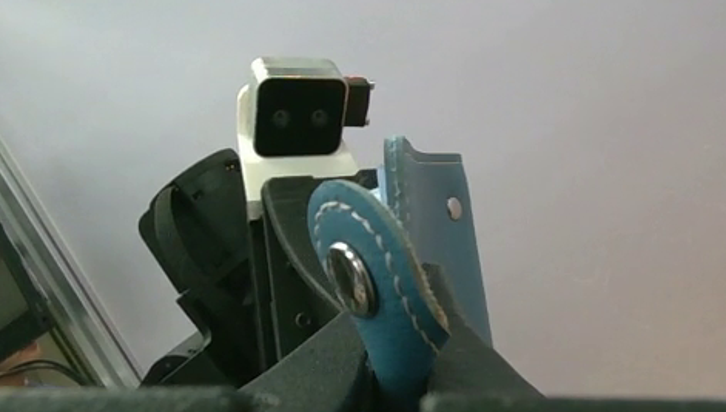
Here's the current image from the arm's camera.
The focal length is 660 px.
(1) From this vantage point, how far off is pixel <164, 297>? Measure in centimetres. Tell me briefly.
Solution: I'd say 74.6 cm.
(2) Depth of pixel <668, 145> from the viewer? Measure in centimetres. Tell me briefly.
Solution: Looks like 65.7 cm.
(3) Can you tell me which is farther away, pixel <221, 286> or pixel <347, 394>? Tell me briefly.
Solution: Pixel <221, 286> is farther.
(4) What's the camera's distance to pixel <352, 131>? Measure in centimetres. Tell me briefly.
Solution: Maybe 69.8 cm.
